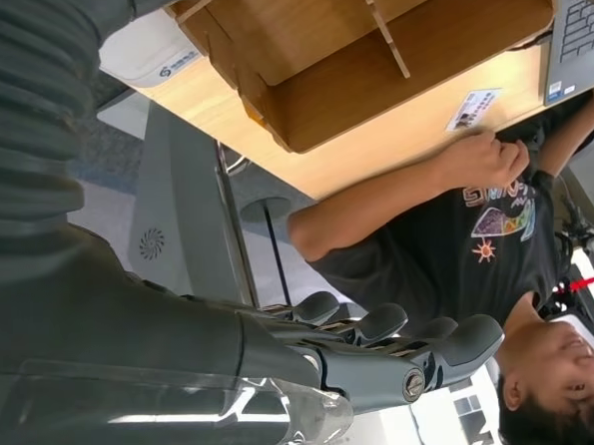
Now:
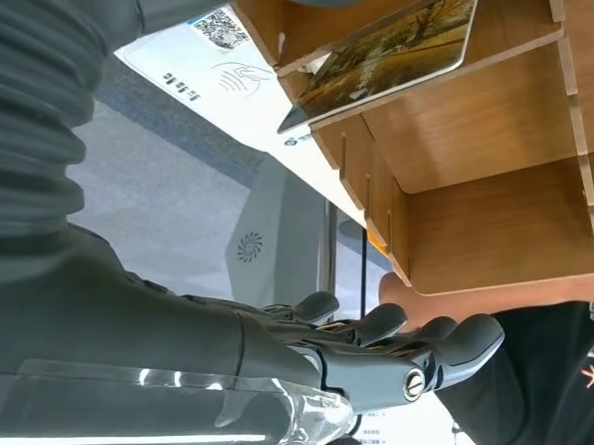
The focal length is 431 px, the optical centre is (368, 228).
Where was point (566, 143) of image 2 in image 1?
[373, 15]
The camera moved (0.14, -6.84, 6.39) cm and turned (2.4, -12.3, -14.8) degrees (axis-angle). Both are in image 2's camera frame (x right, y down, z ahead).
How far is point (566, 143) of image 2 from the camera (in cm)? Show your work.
Match in image 1: (373, 15)
Lens distortion: small
Corrected for the turn = (373, 15) rotated by (-2.4, 12.3, 14.8) degrees = (519, 50)
Parallax in y = 50 - 143 = -93 px
Pixels from centre = 50 - 228 = -178 px
Depth = (focal length × move down - pixels from centre × move ahead) / parallax = (431 × (-6.84) - (-178) × 6.39) / (-93) = (-2948.04 - (-1137.42)) / (-93) = -1810.62 / (-93) = 19.5 cm
